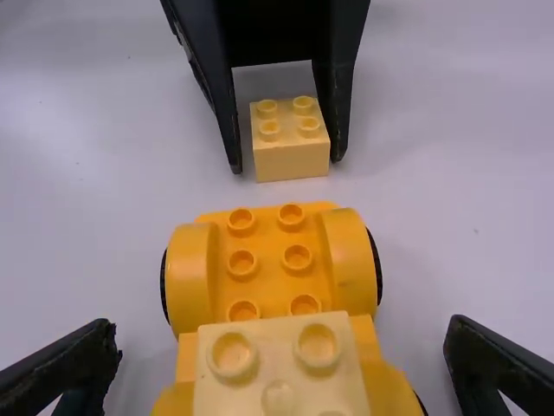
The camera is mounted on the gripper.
Is the loose pale yellow block more than 6 centimeters wide, edge to edge? Answer yes or no.
no
What's the z-distance of the loose pale yellow block from the camera? Round it.
15 centimeters
